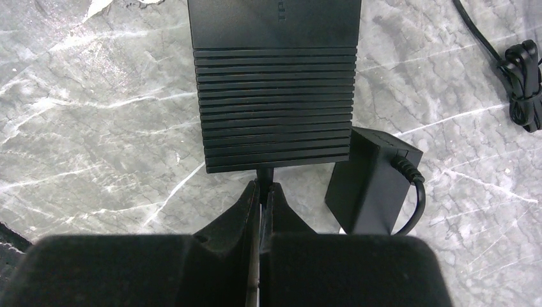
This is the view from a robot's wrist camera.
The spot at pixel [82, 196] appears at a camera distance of 0.14 m.
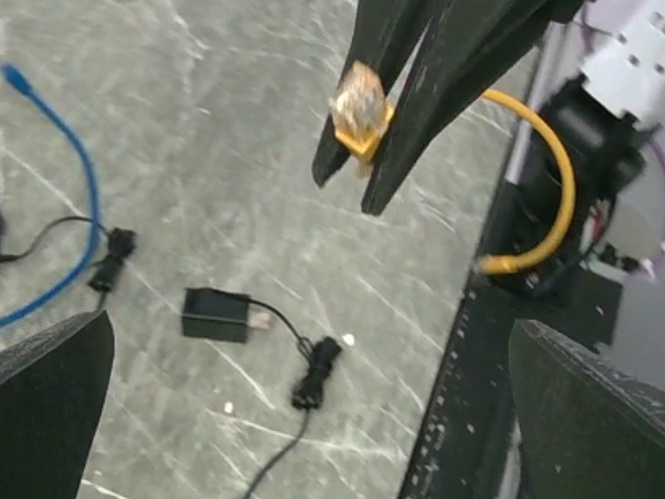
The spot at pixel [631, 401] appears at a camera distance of 0.10 m.
